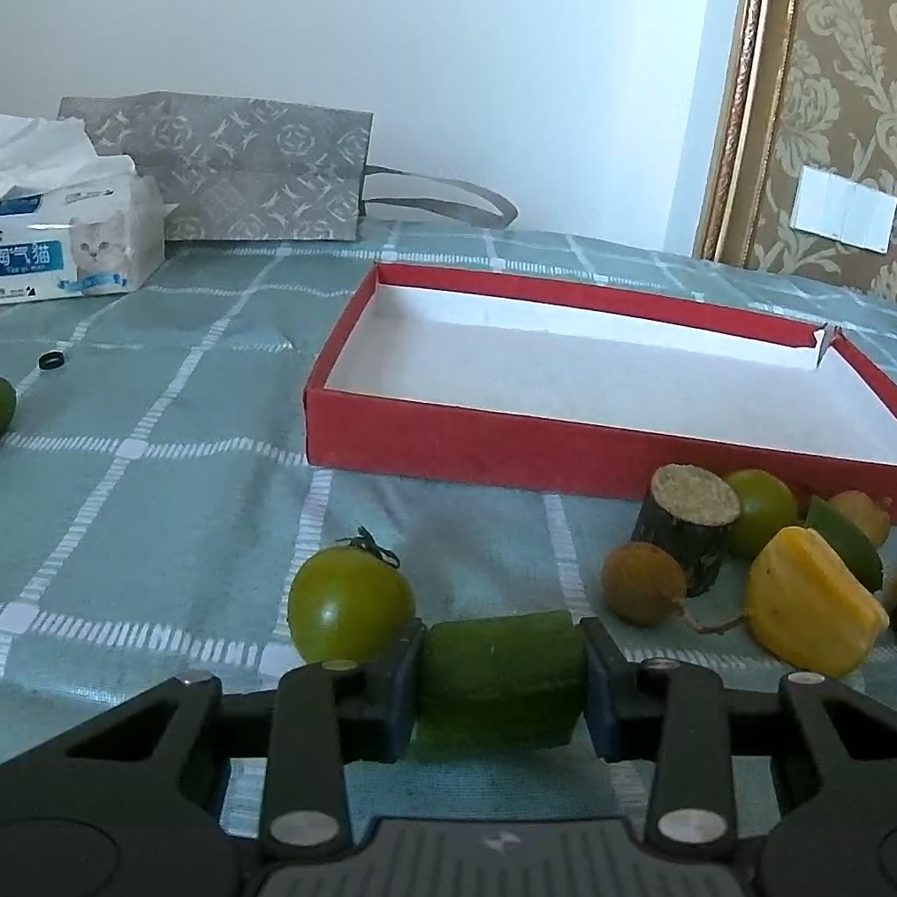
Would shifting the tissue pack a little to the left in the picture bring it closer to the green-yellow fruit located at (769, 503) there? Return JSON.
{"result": "no"}

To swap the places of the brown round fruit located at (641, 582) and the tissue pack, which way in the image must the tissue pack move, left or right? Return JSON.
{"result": "right"}

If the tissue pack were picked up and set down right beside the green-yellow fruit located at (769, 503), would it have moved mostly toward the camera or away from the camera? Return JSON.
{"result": "toward the camera"}

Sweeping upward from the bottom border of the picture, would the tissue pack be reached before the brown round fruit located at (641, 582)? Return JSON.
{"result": "no"}

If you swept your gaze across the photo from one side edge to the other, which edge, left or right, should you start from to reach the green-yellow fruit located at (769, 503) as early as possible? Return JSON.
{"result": "right"}

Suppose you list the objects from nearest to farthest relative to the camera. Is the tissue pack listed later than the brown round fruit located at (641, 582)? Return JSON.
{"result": "yes"}

